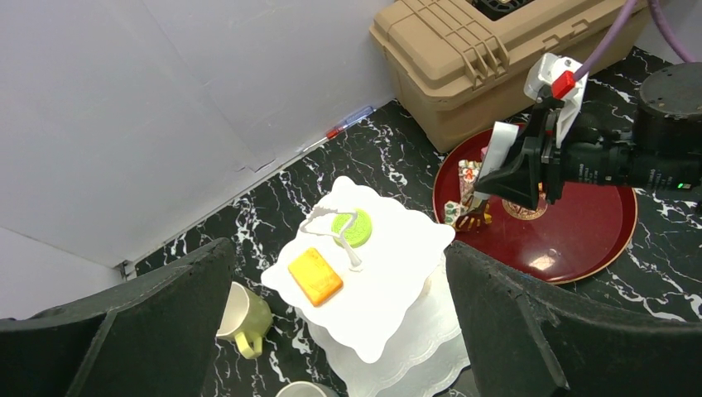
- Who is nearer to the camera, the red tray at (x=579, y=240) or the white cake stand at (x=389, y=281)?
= white cake stand
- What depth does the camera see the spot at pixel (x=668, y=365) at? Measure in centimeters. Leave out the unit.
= 5.0
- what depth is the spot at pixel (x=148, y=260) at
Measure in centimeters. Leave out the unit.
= 76.7
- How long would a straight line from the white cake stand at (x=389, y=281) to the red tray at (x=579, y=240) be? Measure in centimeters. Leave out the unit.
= 38.5
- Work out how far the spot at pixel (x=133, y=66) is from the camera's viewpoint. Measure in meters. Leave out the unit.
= 0.544
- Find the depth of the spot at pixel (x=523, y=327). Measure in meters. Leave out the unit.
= 0.085
